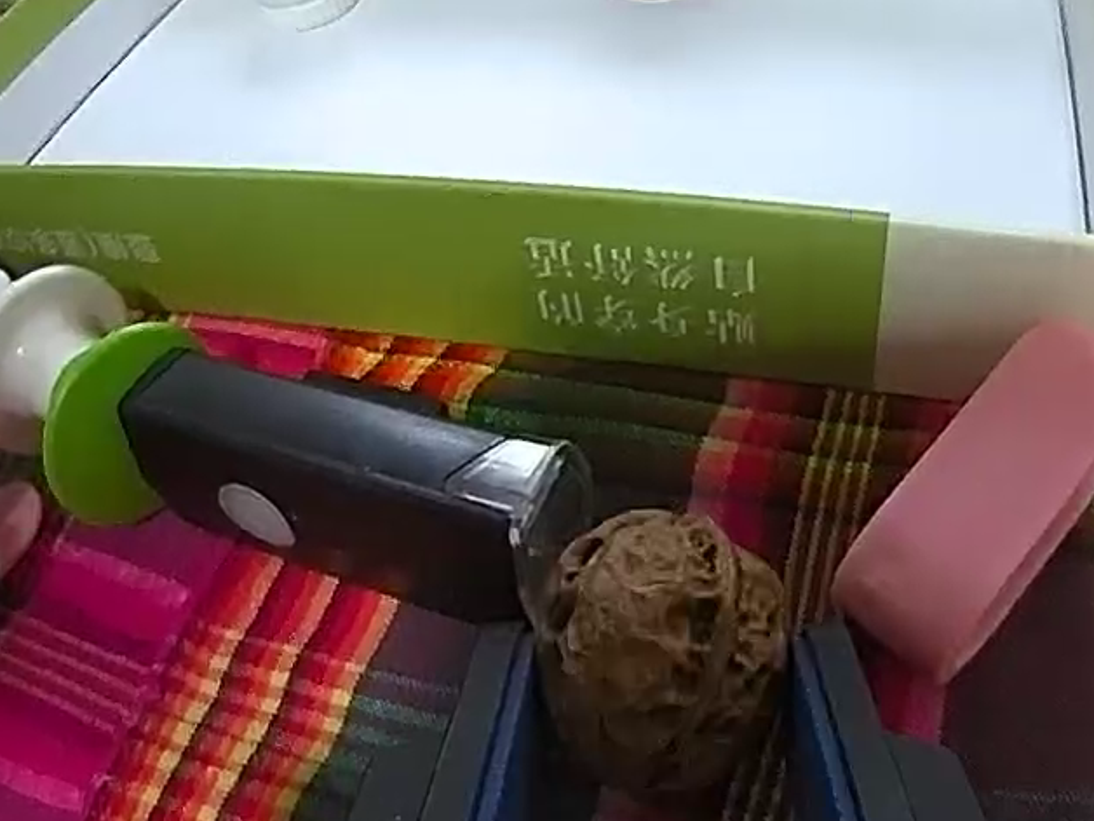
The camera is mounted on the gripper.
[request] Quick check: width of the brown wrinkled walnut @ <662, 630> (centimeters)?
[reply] 2.6 centimeters
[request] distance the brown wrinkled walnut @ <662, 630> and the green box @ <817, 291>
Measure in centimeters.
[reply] 5.7 centimeters
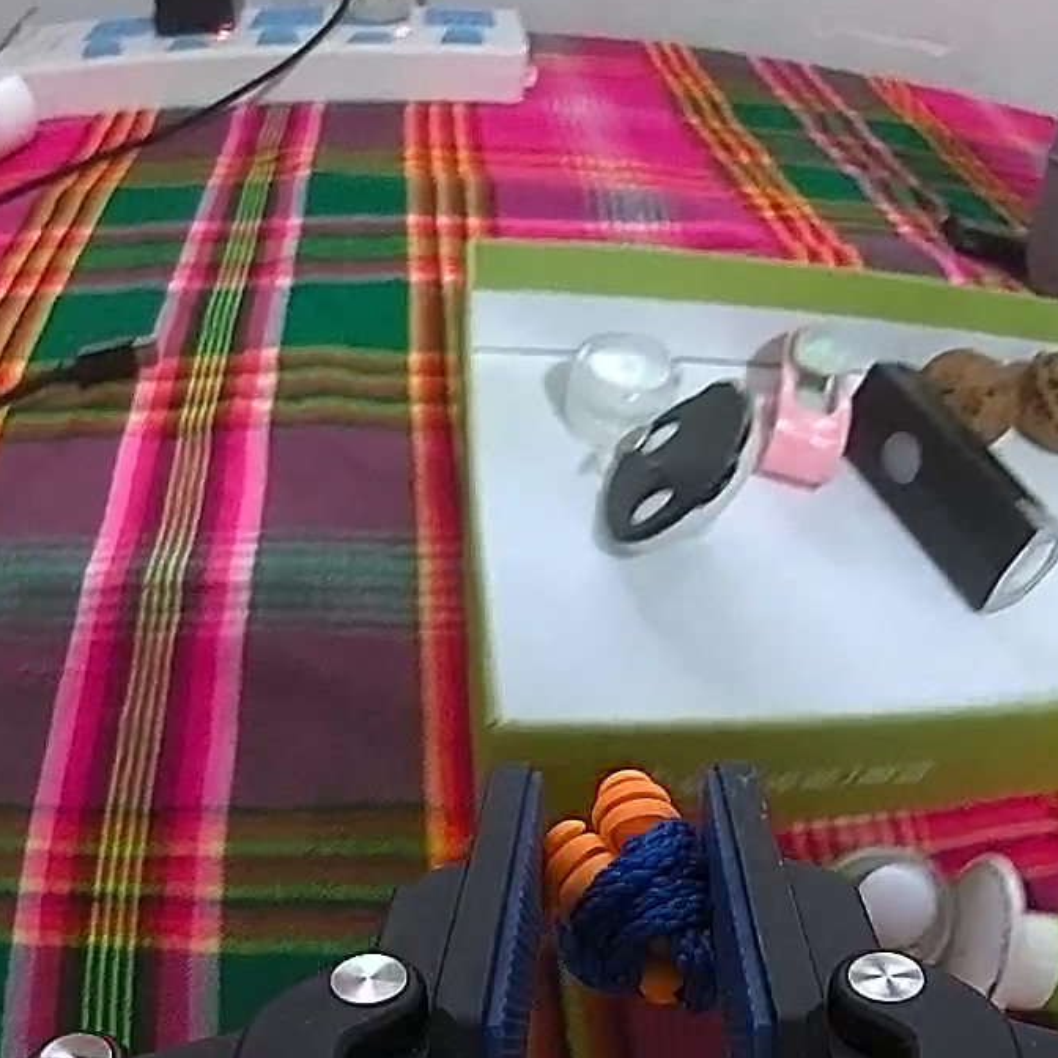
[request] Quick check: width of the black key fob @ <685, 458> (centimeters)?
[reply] 2.3 centimeters
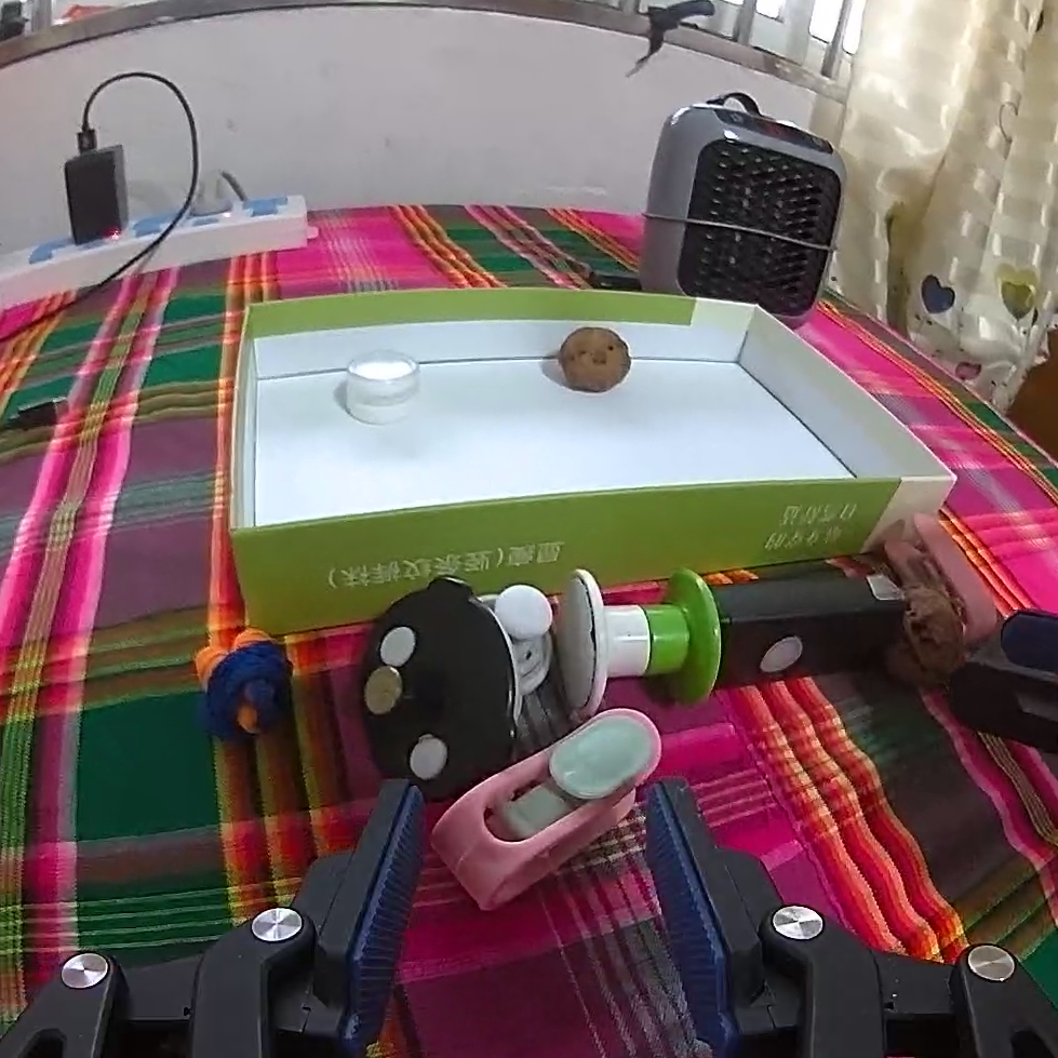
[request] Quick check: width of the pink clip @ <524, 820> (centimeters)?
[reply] 2.0 centimeters
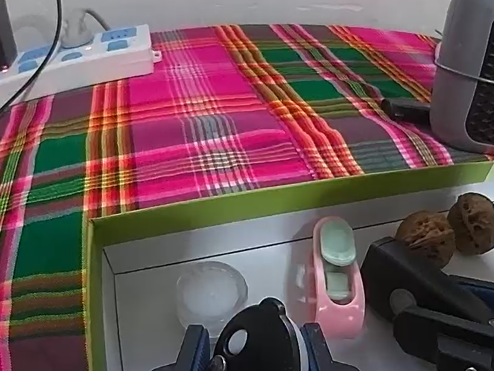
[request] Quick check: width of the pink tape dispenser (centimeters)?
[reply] 1.8 centimeters
